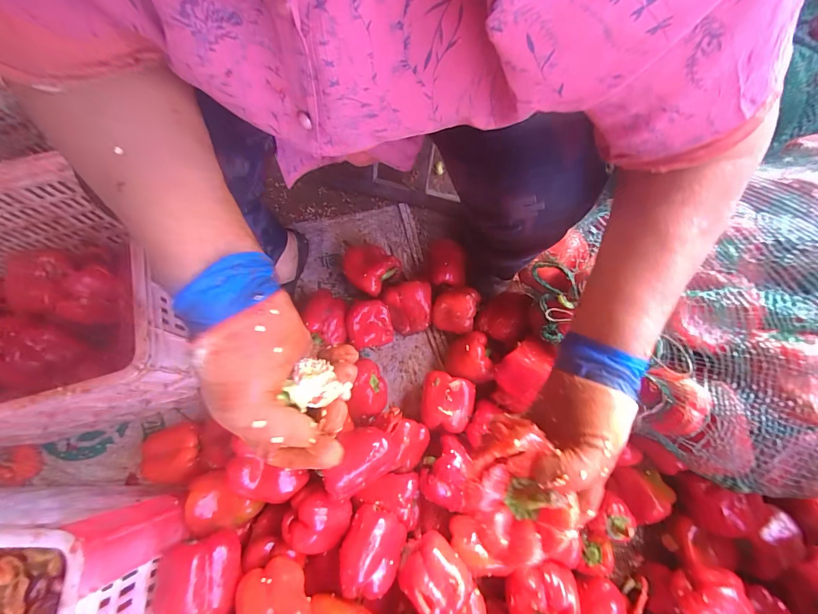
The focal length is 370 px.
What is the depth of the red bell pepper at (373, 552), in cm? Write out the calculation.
Edge pixels: (376, 505), (349, 599)
Physical span ≈ 14.0 cm
Span in pixels = √((376 - 349)² + (599 - 505)²) = 98 px
Distance from the camera = focal length · physical span / span in pixels = 370 · 14.0 / 98 = 52.9 cm
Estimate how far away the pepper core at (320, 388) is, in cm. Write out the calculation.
Edge pixels: (294, 366), (349, 398)
Physical span ≈ 4.6 cm
Span in pixels = √((349 - 294)² + (398 - 366)²) = 64 px
Distance from the camera = focal length · physical span / span in pixels = 370 · 4.6 / 64 = 26.6 cm
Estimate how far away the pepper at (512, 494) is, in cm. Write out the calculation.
Edge pixels: (490, 423), (554, 558)
Physical span ≈ 12.8 cm
Span in pixels = √((554 - 490)² + (558 - 423)²) = 149 px
Distance from the camera = focal length · physical span / span in pixels = 370 · 12.8 / 149 = 31.8 cm
